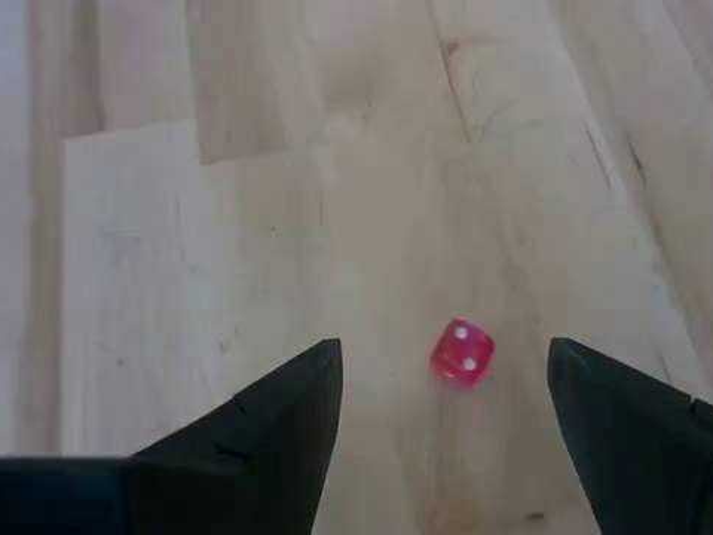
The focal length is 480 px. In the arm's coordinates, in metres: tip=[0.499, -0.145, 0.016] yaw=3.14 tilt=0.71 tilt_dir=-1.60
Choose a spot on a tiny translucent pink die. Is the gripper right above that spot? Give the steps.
Tiny translucent pink die: at (461, 351)
Going straight down, the gripper lands at: (440, 372)
Error right in the image ≈ 0.005 m
Error up in the image ≈ 0.005 m
Image right, in the arm's axes = (cos(yaw), sin(yaw)) = (cos(3.14), sin(3.14)) = (-1.000, 0.002)
Image up, in the arm's axes = (-sin(yaw), cos(yaw)) = (-0.002, -1.000)
Move = error right × image right + error up × image up = 0.005 × (-1.000, 0.002) + 0.005 × (-0.002, -1.000) = (-0.005, -0.005) m
Target = tip + move = (0.499, -0.145) + (-0.005, -0.005) = (0.494, -0.150) m
Length of the move = √((-0.005)² + (-0.005)²) = 0.007 m
Lined up (within 0.02 m)? 0.007 < 0.02, so yes
